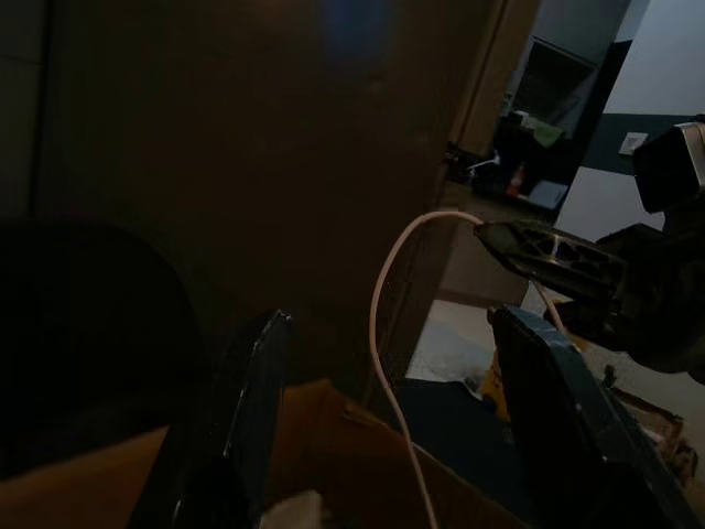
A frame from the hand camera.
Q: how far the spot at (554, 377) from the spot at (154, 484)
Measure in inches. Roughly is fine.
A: 3 in.
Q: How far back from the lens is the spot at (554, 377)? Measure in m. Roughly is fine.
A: 0.08 m.
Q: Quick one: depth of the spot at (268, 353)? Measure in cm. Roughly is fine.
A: 9 cm.
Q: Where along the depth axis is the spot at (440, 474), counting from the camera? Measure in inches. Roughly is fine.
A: 20 in.
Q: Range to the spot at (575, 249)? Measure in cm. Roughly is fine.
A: 22 cm.
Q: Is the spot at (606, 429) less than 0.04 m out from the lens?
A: No.
